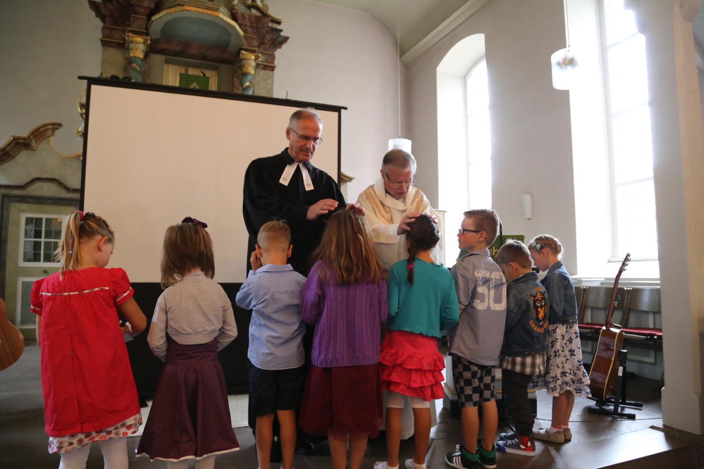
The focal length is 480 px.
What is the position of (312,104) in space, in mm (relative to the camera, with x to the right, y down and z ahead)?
(-369, -1203, 4477)

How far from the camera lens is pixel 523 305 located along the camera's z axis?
8.75ft

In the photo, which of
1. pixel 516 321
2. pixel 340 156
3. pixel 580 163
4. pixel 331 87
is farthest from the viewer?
pixel 331 87

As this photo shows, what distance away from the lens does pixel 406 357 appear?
7.52 feet

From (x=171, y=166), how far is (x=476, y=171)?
21.3 feet

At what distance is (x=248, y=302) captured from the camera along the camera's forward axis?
227cm

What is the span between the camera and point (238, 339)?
406 centimetres

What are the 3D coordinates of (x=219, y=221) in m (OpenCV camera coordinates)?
(-1.18, -0.12, 4.30)

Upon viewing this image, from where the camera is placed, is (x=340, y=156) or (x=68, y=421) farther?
(x=340, y=156)

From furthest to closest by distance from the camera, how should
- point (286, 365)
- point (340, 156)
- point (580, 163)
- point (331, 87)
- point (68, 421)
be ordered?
point (331, 87)
point (580, 163)
point (340, 156)
point (286, 365)
point (68, 421)

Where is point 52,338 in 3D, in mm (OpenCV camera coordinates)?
(-1176, 407, 1897)

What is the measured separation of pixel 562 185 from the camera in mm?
6434

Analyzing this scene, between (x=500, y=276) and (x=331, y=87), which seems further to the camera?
(x=331, y=87)

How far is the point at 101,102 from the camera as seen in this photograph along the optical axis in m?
3.95

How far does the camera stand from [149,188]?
4.04 metres

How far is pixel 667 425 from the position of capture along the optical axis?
3.10 meters

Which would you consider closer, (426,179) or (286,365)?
(286,365)

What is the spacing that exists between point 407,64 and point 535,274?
868 cm

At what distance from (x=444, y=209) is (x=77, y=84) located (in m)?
6.76

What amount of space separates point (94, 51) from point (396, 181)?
25.1 ft

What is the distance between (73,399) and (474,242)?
1974 mm

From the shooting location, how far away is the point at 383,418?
260 centimetres

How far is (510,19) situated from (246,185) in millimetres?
6416
